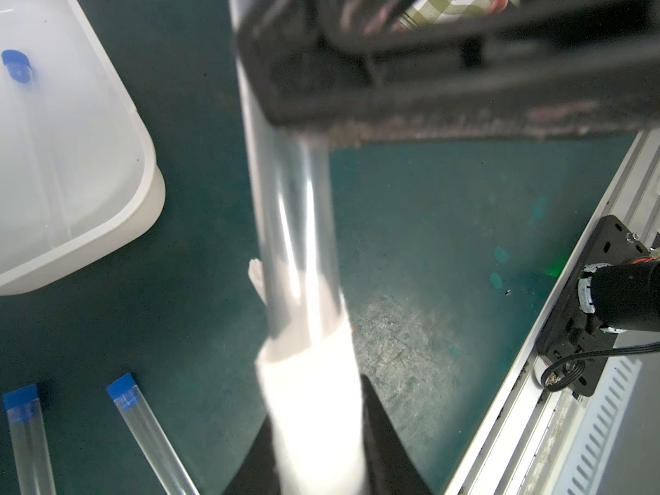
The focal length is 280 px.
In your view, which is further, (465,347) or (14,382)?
(465,347)

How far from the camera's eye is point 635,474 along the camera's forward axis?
0.294 m

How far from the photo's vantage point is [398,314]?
265mm

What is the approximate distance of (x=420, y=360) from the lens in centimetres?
26.3

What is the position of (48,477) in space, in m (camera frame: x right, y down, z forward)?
(-0.189, 0.145, 0.187)

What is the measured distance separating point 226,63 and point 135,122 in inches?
5.22

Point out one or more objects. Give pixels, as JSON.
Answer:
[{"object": "clear tube", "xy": [298, 213]}]

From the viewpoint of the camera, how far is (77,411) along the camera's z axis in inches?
7.76

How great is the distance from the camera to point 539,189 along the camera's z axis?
1.094 feet

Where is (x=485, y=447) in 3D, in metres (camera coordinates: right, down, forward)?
(0.144, 0.173, 0.265)

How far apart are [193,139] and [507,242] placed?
0.336m

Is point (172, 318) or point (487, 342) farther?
point (487, 342)

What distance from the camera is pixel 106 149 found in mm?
228

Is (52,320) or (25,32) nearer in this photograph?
(52,320)

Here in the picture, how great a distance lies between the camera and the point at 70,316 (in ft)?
0.673

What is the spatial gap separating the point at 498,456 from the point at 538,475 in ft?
0.137

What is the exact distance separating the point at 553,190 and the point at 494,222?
0.101 m

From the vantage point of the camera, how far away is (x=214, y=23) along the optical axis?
10.73 inches
